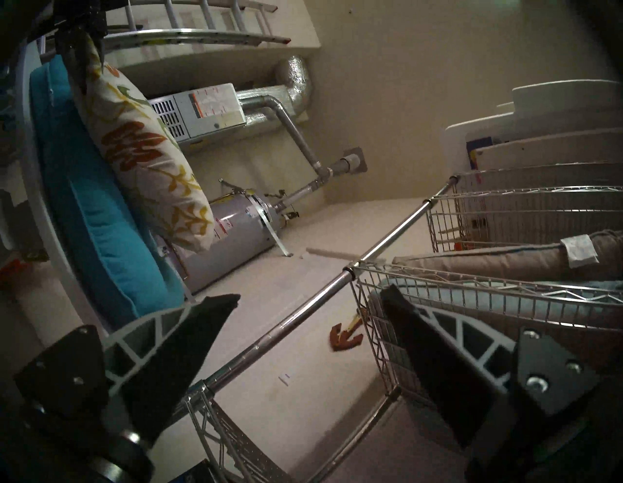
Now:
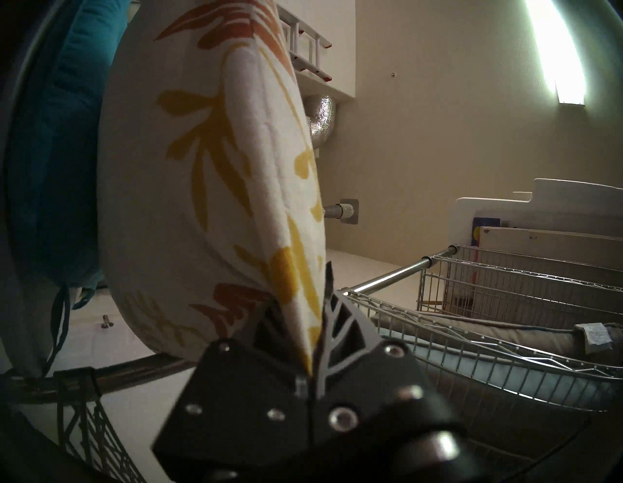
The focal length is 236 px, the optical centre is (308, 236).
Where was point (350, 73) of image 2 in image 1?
[307, 24]
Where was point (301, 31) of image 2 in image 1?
[242, 8]
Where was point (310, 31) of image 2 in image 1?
[251, 4]
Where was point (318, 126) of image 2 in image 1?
[296, 89]
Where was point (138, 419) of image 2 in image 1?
[237, 406]
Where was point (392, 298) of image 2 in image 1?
[419, 232]
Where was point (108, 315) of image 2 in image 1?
hidden
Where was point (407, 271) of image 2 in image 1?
[411, 220]
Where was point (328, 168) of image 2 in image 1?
[321, 126]
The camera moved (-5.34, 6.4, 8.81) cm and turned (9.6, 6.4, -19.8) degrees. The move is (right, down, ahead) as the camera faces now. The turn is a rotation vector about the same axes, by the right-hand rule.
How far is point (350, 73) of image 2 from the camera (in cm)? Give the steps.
Same point in image 1: (307, 24)
Lens distortion: too large to triangulate
Depth by eye ~ 238.3 cm
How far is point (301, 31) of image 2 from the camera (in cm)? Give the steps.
Same point in image 1: (242, 8)
Lens distortion: too large to triangulate
Depth by eye ~ 185.9 cm
